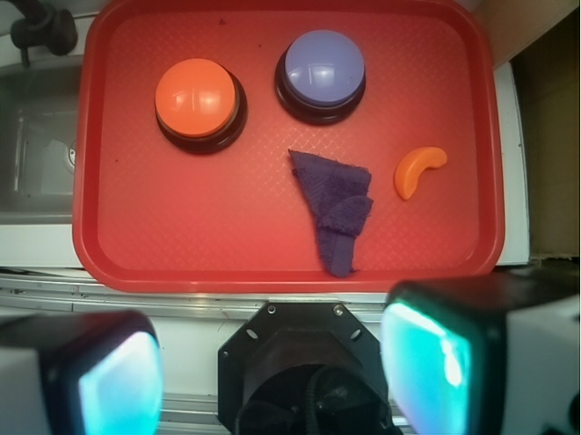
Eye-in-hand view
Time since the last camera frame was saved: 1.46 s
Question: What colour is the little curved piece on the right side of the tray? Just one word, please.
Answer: Orange

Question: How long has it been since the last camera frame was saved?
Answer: It has been 1.46 s since the last camera frame was saved.

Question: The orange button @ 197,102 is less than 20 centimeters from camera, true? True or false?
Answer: false

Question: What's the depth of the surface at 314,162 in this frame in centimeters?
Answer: approx. 28.2 centimeters

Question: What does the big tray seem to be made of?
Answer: The tray seems to be made of plastic.

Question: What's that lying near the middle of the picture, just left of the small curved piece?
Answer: It's a crumpled dark purple cloth.

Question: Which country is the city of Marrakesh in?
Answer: Morocco

